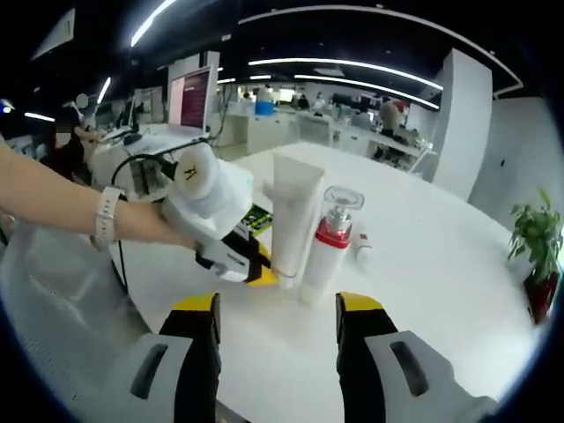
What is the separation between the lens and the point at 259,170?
662 millimetres

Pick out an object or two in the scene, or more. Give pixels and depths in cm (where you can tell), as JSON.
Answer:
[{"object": "potted plant", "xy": [536, 247]}, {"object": "tube", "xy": [293, 211], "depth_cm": 19.8}, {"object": "pump bottle", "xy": [323, 256], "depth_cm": 19.1}]

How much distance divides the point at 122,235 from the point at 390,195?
0.73m

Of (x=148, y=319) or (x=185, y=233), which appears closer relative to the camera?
(x=185, y=233)

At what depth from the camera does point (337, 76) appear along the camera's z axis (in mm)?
4039

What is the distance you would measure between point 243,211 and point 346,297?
0.347ft

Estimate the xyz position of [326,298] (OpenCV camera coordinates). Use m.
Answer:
(0.072, 0.128, 0.255)

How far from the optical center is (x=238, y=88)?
4535 millimetres

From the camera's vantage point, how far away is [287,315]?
0.23m

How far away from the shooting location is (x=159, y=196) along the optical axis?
45.9 centimetres

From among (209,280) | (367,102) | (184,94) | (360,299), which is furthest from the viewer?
(367,102)

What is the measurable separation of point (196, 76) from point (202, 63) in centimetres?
12.2

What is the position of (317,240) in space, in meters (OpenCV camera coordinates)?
(0.040, 0.028, 0.188)

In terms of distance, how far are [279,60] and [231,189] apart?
5628mm

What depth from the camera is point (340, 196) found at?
0.17 m

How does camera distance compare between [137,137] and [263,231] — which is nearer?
[263,231]

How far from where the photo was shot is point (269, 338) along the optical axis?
197mm

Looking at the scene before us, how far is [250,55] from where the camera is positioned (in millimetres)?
3835
